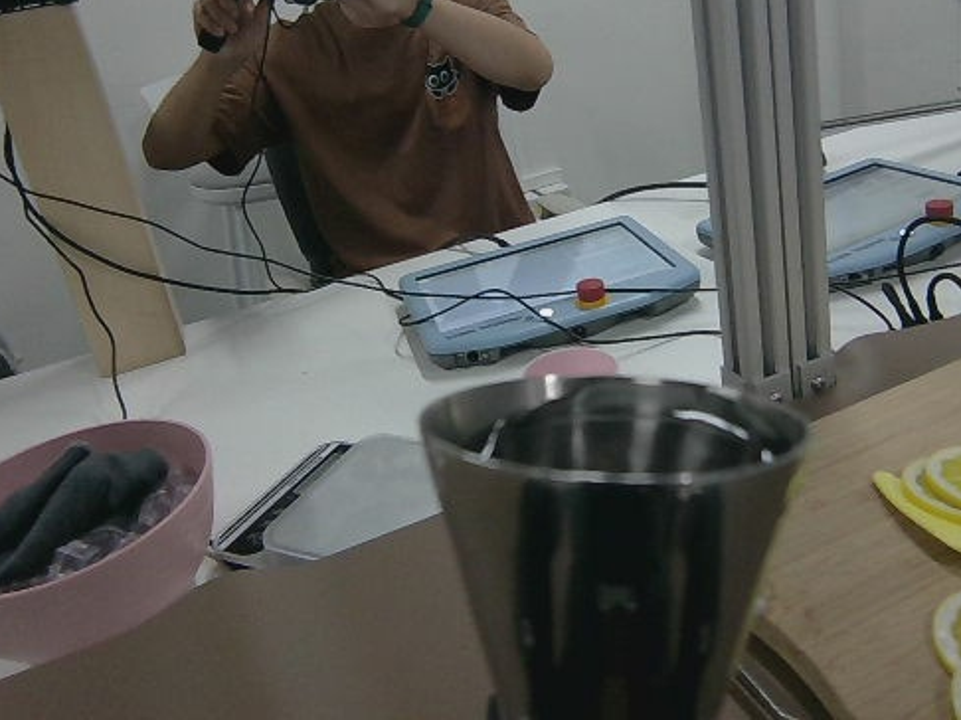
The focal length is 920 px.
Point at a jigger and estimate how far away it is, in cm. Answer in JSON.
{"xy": [613, 503], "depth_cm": 9.2}
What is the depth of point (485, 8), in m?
1.455
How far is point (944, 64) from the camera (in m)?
2.321
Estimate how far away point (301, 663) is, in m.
0.433
